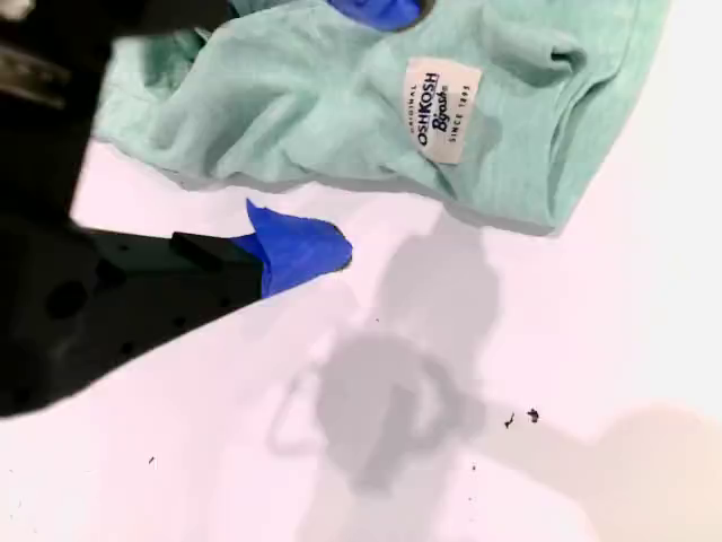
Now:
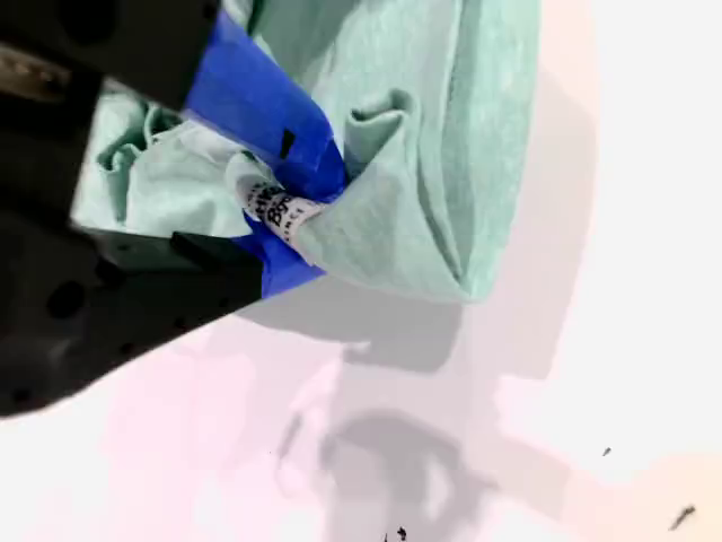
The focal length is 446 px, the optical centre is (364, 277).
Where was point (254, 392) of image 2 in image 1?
[342, 285]
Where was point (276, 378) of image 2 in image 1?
[372, 272]
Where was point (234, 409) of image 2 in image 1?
[313, 301]
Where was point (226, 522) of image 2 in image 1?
[283, 420]
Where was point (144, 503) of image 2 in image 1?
[191, 388]
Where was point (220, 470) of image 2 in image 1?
[285, 364]
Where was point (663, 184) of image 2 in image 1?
out of view
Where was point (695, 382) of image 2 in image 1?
out of view
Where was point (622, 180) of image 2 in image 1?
out of view
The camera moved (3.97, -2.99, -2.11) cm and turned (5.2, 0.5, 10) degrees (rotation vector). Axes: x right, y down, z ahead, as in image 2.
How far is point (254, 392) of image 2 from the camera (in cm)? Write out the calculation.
In image 1: (342, 285)
Lens distortion: small
Without the rotation = (342, 285) rotated by (-5.2, -0.5, -10) degrees = (343, 330)
Disparity in x = 343 − 254 = 89 px
Pixels from centre = 343 − 364 = -21 px
Depth = (focal length × move right − pixels from centre × move ahead) / disparity = (446 × 3.97 − (-21) × (-2.11)) / 89 = (1770.62 − 44.31) / 89 = 1726.31 / 89 = 19.4 cm
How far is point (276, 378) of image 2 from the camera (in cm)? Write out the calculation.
In image 1: (372, 272)
Lens distortion: small
Without the rotation = (372, 272) rotated by (-5.2, -0.5, -10) degrees = (371, 311)
Disparity in x = 371 − 276 = 95 px
Pixels from centre = 371 − 364 = 7 px
Depth = (focal length × move right − pixels from centre × move ahead) / disparity = (446 × 3.97 − 7 × (-2.11)) / 95 = (1770.62 − (-14.77)) / 95 = 1785.39 / 95 = 18.8 cm
